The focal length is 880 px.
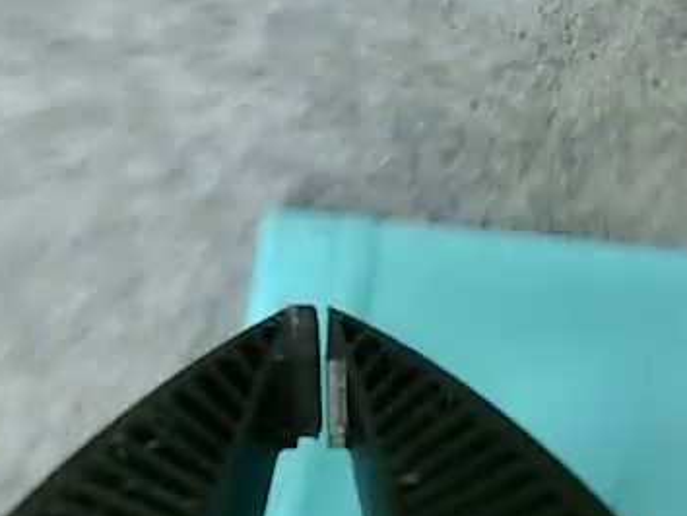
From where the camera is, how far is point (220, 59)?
162 mm

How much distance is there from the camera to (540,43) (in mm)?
164

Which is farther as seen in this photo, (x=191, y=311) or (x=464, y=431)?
(x=191, y=311)

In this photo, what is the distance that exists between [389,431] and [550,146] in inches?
3.27

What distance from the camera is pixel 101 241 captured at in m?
0.17

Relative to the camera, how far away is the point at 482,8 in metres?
0.16

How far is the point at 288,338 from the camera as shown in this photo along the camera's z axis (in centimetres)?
12.2

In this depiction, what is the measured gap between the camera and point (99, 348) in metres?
0.17

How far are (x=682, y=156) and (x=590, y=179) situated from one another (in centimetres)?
1.8

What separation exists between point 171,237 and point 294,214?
23 millimetres

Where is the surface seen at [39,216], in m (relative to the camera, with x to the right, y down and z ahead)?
(-0.057, -0.008, 0.166)

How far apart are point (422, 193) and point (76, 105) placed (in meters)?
0.07

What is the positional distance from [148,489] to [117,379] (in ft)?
0.26

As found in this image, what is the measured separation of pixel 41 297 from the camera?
0.550 feet

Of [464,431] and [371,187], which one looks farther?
[371,187]

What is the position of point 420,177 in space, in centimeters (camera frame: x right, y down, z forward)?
(1.4, -1.5, 16.5)

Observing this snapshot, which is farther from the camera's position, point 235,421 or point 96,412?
point 96,412

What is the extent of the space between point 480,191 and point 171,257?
59mm

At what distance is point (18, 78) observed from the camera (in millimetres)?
161

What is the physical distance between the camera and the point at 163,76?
0.531ft

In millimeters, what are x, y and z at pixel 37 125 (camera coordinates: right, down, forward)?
(-56, -25, 163)
